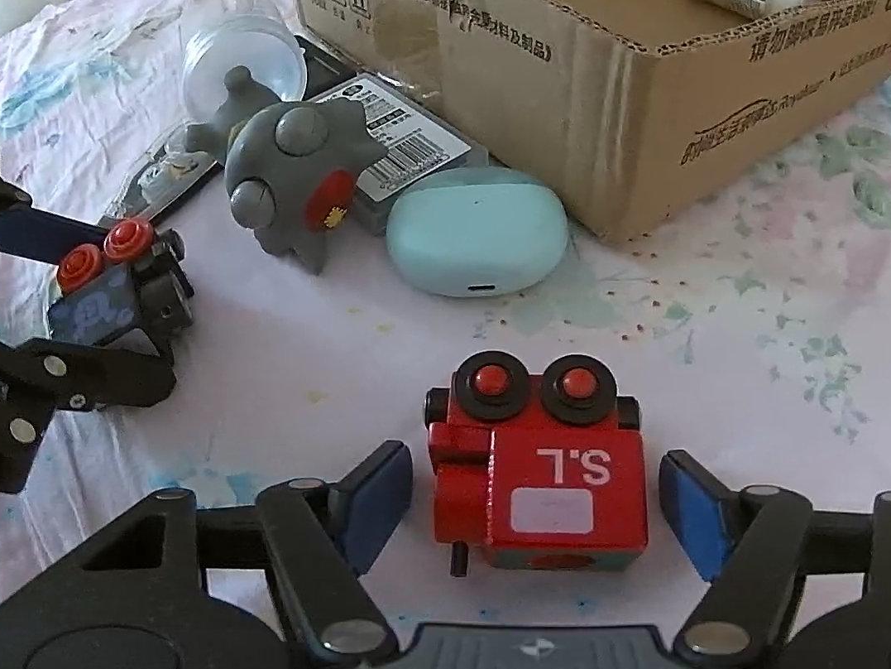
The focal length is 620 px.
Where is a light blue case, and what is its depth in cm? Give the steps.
Location: (472, 231)
Edge pixels: (386, 232), (568, 232)
Size in pixels = 568 - 386 = 182 px
Physical size: about 5.8 cm
Distance from the camera = focal length * physical size / size in pixels = 620 * 5.8 / 182 = 19.8 cm
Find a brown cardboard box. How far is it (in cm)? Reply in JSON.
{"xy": [601, 81], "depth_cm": 16.4}
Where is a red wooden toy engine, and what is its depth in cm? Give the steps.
Location: (537, 459)
Edge pixels: (433, 465), (643, 456)
Size in pixels = sqrt((643 - 433)^2 + (465 - 456)^2) = 210 px
Physical size: about 4.5 cm
Distance from the camera = focal length * physical size / size in pixels = 620 * 4.5 / 210 = 13.3 cm
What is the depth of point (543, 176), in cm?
21.2
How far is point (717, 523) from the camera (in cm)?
9.9
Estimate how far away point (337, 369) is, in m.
0.180
